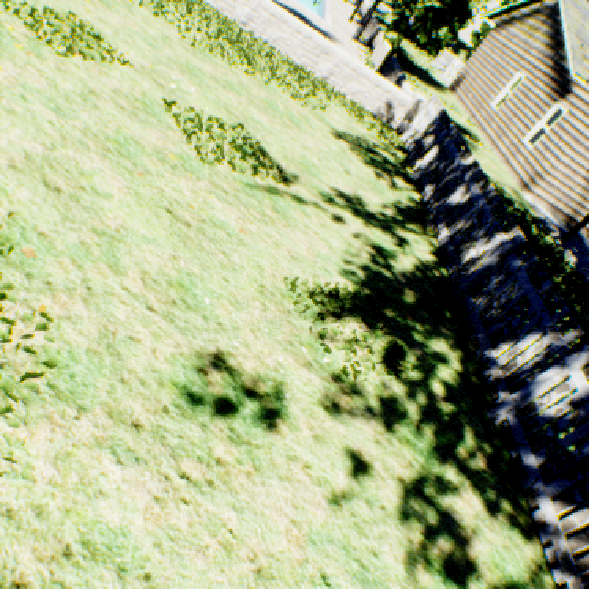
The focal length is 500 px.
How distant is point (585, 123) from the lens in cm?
1857

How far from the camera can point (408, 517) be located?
4.15m

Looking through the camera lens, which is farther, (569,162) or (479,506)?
(569,162)

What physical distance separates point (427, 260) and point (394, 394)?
408cm

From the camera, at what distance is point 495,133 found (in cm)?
2380

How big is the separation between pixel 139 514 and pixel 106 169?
388 centimetres

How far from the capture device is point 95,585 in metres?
2.40

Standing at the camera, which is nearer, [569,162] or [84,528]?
[84,528]

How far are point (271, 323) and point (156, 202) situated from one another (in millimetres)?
1871

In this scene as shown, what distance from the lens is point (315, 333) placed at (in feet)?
17.7

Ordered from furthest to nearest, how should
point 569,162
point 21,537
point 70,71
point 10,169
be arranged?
point 569,162
point 70,71
point 10,169
point 21,537

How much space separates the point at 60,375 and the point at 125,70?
5.97m

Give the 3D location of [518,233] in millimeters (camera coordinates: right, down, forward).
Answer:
(3072, -777, 7669)

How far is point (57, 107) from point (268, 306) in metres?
3.38

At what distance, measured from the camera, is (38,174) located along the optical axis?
15.4 feet

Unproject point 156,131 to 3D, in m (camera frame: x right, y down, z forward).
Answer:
(-1.86, -2.11, 6.78)

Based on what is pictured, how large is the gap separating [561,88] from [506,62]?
6.52 meters

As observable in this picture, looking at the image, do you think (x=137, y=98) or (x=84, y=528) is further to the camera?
(x=137, y=98)

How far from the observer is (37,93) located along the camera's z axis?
576 cm

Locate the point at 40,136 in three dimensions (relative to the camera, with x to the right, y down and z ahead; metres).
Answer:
(-2.66, -1.62, 5.17)

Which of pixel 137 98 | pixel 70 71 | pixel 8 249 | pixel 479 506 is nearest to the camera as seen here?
pixel 8 249

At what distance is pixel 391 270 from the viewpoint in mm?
7793

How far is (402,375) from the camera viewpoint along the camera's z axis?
5762 millimetres
